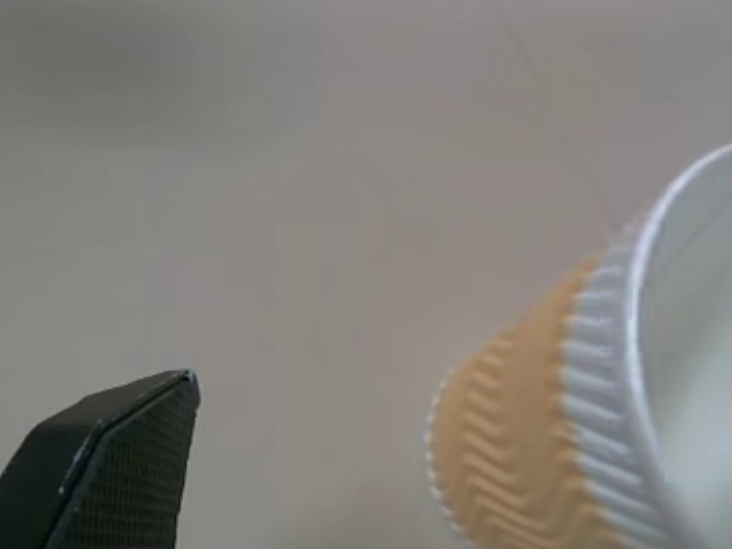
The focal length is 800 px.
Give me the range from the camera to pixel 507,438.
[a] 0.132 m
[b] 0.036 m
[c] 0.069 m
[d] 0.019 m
a
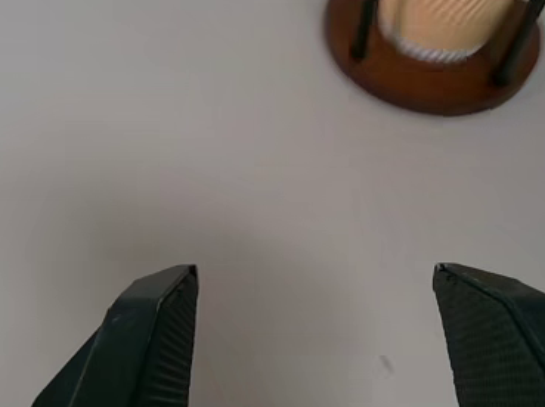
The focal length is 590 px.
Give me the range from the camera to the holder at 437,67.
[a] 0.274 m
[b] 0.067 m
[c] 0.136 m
a
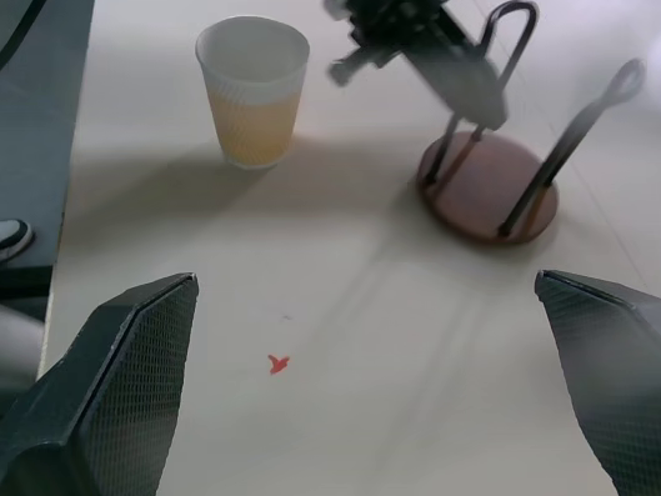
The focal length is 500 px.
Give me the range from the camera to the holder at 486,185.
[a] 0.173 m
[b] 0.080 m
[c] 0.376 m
c
